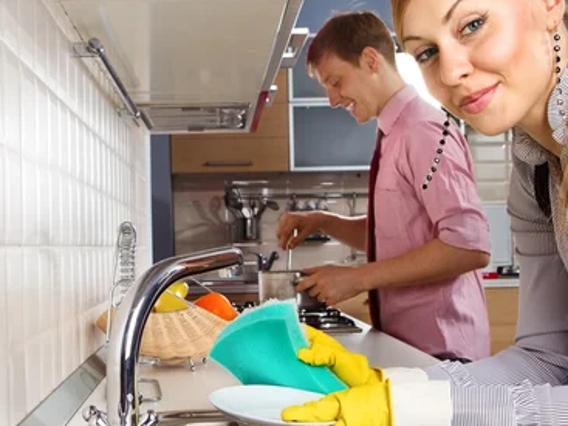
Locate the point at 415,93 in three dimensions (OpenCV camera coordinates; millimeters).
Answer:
(373, -339, 2257)

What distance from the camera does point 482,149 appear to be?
4480mm

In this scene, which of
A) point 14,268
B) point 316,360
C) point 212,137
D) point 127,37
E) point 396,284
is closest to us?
point 14,268

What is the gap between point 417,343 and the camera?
2135 millimetres

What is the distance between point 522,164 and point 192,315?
0.69 m

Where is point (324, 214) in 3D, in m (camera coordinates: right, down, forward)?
(0.15, 0.01, 2.87)

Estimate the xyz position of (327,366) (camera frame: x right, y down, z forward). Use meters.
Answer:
(0.06, 0.23, 1.17)

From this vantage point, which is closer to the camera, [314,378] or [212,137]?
[314,378]

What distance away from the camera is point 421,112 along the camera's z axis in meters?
2.17

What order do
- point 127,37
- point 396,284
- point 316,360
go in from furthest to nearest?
point 396,284
point 127,37
point 316,360

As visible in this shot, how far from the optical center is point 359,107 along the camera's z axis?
2405 mm

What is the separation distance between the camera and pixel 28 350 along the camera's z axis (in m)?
1.01

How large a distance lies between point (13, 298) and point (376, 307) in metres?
1.49

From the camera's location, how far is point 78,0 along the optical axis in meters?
1.27

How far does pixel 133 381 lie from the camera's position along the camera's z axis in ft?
2.40

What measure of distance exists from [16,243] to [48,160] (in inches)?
9.9

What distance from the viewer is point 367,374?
1147 millimetres

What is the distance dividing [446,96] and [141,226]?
1.89m

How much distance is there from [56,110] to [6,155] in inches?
13.8

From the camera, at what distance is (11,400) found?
35.4 inches

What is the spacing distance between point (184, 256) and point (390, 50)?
169 cm

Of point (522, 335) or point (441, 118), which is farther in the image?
point (441, 118)

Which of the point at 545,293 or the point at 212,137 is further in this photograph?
the point at 212,137
